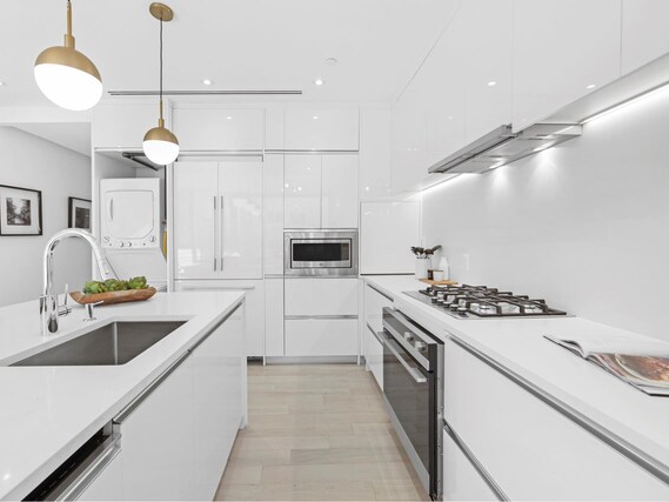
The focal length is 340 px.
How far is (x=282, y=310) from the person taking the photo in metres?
3.42

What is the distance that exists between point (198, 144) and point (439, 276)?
104 inches

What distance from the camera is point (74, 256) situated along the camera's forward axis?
14.9 ft

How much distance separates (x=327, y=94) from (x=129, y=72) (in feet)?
5.70

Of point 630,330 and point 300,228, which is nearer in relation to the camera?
point 630,330

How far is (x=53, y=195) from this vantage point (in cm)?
416

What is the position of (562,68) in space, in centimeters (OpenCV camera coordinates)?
(76, -61, 115)

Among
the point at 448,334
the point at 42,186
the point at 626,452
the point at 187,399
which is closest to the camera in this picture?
the point at 626,452

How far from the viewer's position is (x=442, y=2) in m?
2.04

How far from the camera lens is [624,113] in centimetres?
127

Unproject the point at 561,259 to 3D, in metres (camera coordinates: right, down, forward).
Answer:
(1.03, 0.04, 1.58)

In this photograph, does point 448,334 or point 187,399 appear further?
point 448,334

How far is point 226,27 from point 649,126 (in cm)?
235

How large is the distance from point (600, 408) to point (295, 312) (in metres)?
2.92

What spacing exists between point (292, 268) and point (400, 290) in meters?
1.39

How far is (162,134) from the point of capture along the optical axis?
6.52 feet

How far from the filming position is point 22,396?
70 cm

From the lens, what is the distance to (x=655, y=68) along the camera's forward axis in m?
0.97

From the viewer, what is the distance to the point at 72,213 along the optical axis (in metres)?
4.42

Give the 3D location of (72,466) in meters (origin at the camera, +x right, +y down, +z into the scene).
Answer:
(-0.48, 0.39, 0.60)

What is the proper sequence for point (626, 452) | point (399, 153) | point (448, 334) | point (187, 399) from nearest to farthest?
point (626, 452)
point (187, 399)
point (448, 334)
point (399, 153)

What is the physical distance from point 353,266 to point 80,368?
278 cm

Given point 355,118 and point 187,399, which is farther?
point 355,118
